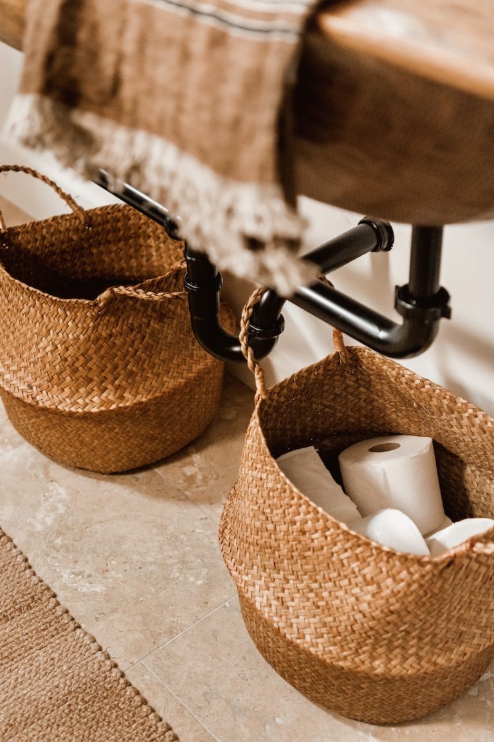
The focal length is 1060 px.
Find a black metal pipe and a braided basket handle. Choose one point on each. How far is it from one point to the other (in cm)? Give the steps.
Black metal pipe: pixel (318, 295), depth ~ 107.9 cm
Braided basket handle: pixel (250, 352), depth ~ 123.8 cm
Difference across the image ~ 8.7 cm
Depth difference = 123.8 - 107.9 = 15.9 cm
Straight-line distance = sqrt(difference across the image**2 + depth difference**2) = sqrt(8.7**2 + 15.9**2) = 18.1 cm
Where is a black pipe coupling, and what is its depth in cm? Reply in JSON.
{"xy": [422, 305], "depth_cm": 97.8}
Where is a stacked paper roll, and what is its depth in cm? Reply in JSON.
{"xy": [395, 478], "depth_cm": 133.8}
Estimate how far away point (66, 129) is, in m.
0.839
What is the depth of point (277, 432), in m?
1.382
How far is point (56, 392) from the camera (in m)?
1.520
